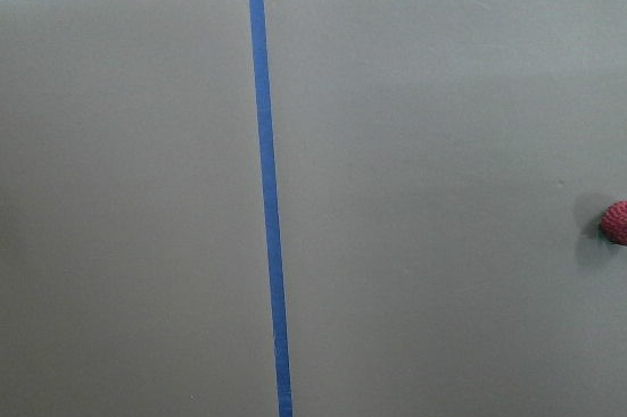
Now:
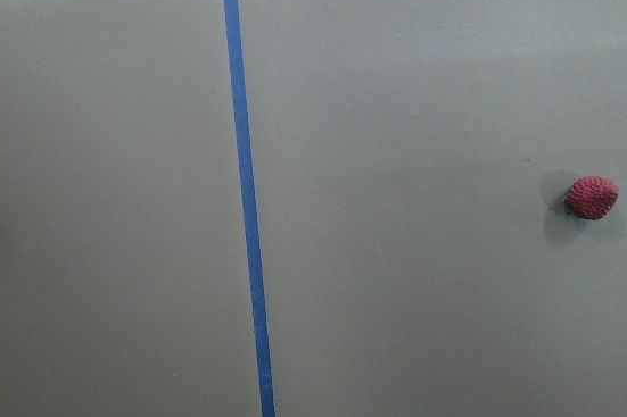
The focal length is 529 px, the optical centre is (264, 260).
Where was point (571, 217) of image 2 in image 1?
[604, 242]
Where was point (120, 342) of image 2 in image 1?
[135, 362]
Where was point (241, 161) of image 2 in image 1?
[265, 178]
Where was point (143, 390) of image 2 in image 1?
[159, 411]
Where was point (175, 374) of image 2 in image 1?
[192, 396]
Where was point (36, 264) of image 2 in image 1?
[50, 280]
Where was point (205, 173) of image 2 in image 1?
[227, 189]
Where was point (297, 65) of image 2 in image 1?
[325, 78]
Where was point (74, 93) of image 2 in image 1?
[92, 104]
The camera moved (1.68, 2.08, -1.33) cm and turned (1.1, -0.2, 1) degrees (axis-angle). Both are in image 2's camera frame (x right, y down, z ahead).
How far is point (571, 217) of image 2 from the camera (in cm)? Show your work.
Match in image 1: (604, 242)
Lens distortion: small
Without the rotation = (604, 242) rotated by (-1.1, 0.2, -1) degrees = (606, 246)
Disparity in x = 606 - 571 = 35 px
Pixels from centre = 606 - 264 = 342 px
Depth = (focal length * move right - pixels from centre * move ahead) / disparity = (529 * 1.68 - 342 * (-1.33)) / 35 = (888.72 - (-454.86)) / 35 = 1343.58 / 35 = 38.4 cm
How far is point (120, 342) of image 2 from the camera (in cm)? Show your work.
Match in image 1: (135, 362)
Lens distortion: small
Without the rotation = (135, 362) rotated by (-1.1, 0.2, -1) degrees = (138, 375)
Disparity in y = 375 - 342 = 33 px
Pixels from centre = 375 - 260 = 115 px
Depth = (focal length * move down - pixels from centre * move ahead) / disparity = (529 * 2.08 - 115 * (-1.33)) / 33 = (1100.32 - (-152.95)) / 33 = 1253.27 / 33 = 38.0 cm
